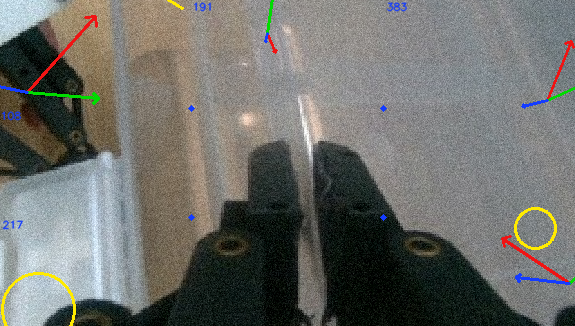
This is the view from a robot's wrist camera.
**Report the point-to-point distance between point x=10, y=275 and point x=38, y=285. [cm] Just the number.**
1.1

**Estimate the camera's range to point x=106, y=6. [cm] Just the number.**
29.9

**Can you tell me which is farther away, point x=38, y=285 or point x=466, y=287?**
point x=38, y=285

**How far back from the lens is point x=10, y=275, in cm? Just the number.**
15.5

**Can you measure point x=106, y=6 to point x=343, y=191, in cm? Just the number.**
28.0

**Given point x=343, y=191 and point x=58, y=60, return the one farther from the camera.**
point x=58, y=60

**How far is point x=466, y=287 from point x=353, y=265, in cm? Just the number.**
2.1

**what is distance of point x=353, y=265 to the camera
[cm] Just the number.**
8.0

